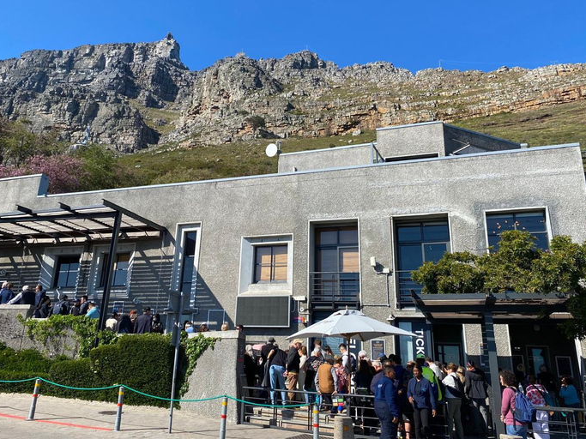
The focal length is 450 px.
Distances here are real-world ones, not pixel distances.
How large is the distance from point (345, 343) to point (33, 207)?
15987 millimetres

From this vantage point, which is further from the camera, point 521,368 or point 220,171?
point 220,171

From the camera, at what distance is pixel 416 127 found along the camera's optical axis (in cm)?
2213

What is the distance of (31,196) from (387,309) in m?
17.3

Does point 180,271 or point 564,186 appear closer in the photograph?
point 564,186

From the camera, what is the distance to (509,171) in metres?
15.9

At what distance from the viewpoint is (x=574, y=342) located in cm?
1408

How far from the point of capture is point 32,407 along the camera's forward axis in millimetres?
10390

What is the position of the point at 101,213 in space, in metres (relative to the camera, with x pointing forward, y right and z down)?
(16.51, -7.03, -0.24)

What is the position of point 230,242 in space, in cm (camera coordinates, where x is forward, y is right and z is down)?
(1807, -250, 91)

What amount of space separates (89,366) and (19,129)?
33379 mm

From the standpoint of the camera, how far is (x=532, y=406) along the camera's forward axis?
862 centimetres

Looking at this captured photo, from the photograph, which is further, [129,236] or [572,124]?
[572,124]

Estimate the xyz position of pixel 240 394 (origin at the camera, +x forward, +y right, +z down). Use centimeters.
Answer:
(1111, -129, 430)

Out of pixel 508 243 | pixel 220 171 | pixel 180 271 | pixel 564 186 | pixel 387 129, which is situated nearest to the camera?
pixel 508 243

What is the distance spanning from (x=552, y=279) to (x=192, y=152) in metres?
72.1

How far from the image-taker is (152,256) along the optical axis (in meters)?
19.0

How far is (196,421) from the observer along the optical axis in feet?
36.0

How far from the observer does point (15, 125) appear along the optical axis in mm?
39798

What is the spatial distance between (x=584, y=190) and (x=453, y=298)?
25.4 feet

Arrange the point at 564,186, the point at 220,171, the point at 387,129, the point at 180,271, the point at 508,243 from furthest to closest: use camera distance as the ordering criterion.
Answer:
1. the point at 220,171
2. the point at 387,129
3. the point at 180,271
4. the point at 564,186
5. the point at 508,243

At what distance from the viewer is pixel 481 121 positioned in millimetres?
75385

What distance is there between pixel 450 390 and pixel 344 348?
3.25 m
